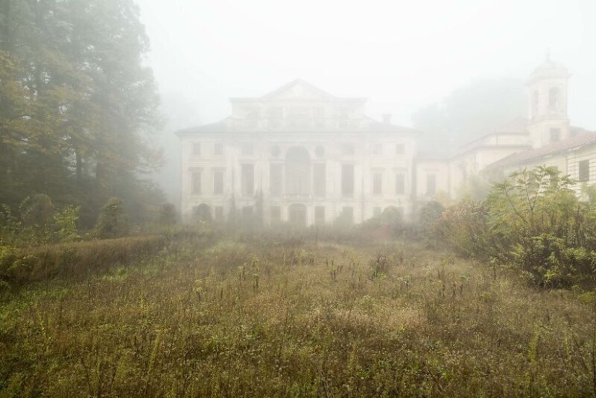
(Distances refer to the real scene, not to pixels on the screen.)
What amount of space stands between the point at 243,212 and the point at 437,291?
88.7 feet

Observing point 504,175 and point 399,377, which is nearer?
point 399,377

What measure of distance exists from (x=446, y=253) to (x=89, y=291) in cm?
1230

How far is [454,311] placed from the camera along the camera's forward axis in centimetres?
586

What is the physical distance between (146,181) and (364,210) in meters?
21.6

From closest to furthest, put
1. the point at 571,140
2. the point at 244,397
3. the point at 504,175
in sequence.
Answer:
the point at 244,397, the point at 571,140, the point at 504,175

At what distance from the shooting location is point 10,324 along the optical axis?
491 centimetres

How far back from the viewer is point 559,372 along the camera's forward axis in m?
3.80

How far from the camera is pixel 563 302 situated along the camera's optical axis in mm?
6418

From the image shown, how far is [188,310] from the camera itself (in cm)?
575

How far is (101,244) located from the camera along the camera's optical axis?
9.48 metres

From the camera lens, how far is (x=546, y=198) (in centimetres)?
838

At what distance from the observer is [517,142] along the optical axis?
31078 mm

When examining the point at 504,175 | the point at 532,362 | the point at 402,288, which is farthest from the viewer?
the point at 504,175

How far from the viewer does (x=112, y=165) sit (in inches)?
834

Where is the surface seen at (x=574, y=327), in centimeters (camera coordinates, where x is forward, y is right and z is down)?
(514, 462, 214)

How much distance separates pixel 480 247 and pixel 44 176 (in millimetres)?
21026

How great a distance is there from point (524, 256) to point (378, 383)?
6.61m

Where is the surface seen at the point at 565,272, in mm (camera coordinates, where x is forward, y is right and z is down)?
(7398, 6416, 1760)

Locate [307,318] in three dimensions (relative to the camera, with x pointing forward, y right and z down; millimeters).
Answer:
(5363, 163, 2080)

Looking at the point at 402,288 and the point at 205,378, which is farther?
the point at 402,288

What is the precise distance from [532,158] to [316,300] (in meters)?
24.5

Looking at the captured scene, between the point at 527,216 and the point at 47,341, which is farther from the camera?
the point at 527,216
